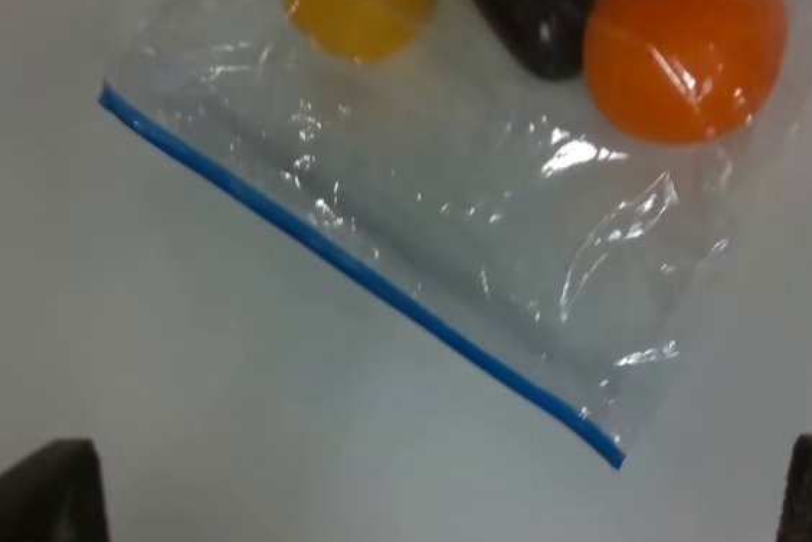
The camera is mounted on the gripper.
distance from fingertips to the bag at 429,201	30.1 centimetres
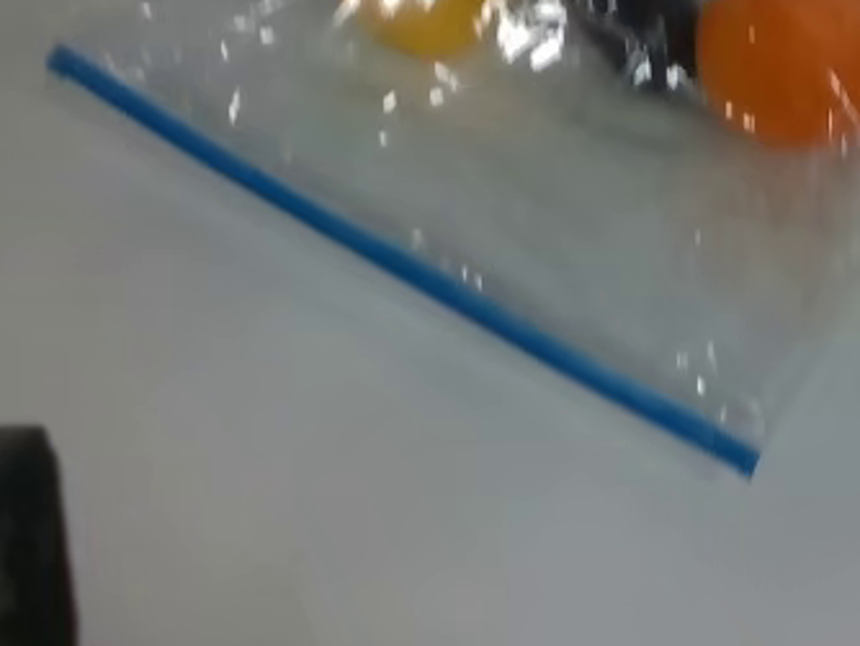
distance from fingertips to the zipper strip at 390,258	42.3 centimetres
